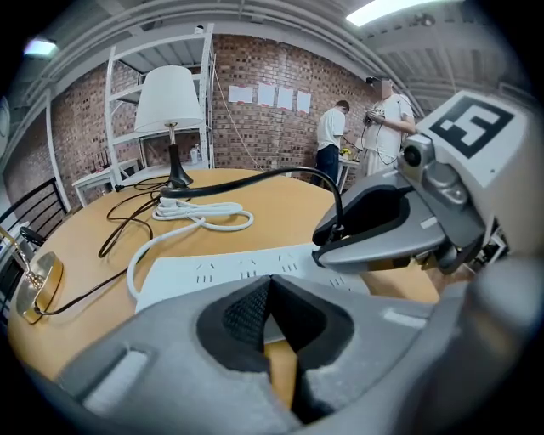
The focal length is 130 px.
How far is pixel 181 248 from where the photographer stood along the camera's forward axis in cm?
16.5

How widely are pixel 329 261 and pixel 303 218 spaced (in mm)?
170

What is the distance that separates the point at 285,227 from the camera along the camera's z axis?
0.766ft

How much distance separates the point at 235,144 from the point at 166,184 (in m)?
1.468

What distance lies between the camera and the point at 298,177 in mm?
2155

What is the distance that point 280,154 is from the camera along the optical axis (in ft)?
5.988

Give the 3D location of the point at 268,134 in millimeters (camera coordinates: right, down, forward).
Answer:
(-49, -1125, 1615)

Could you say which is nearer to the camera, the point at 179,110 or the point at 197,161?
the point at 179,110

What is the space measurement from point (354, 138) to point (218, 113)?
241.4cm

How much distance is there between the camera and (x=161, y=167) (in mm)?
1180

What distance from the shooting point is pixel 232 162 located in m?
1.675

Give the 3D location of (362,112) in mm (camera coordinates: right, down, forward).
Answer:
(1745, -1980, 1759)

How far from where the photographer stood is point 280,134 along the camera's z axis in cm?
166.3

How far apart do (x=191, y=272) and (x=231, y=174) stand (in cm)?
46.4

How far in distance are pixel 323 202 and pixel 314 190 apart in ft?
0.285

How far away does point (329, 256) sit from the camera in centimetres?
10.0

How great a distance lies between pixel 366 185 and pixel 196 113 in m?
0.435

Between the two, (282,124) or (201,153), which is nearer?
(201,153)

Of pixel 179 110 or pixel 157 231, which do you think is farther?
pixel 179 110

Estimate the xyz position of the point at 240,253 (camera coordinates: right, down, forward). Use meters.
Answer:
(-0.035, 0.044, 0.140)

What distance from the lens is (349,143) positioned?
2.027 meters

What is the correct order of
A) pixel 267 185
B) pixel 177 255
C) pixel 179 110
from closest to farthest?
pixel 177 255 → pixel 179 110 → pixel 267 185

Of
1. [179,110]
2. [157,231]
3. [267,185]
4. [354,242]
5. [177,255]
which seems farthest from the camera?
[267,185]
